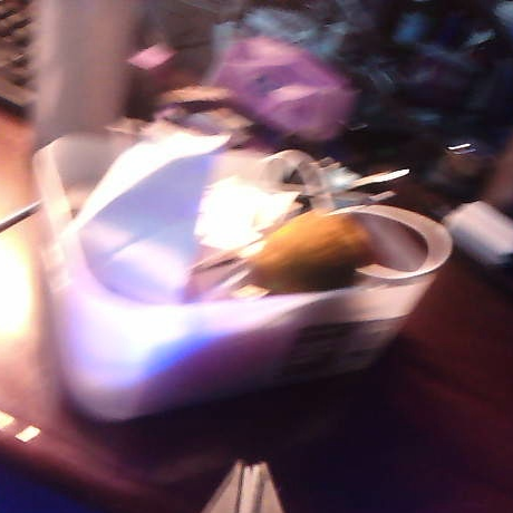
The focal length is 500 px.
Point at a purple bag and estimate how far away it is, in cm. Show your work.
Pixel: (294, 94)
Opposite edges: (227, 50), (342, 122)
Apparent size = √((342 - 227)² + (122 - 50)²) = 136 px
Real size ≈ 15.3 cm
Distance = focal length × real size / apparent size = 500 × 15.3 / 136 = 56.2 cm
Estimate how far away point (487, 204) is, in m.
0.664
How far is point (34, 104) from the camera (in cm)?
39.3
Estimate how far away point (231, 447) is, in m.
0.282
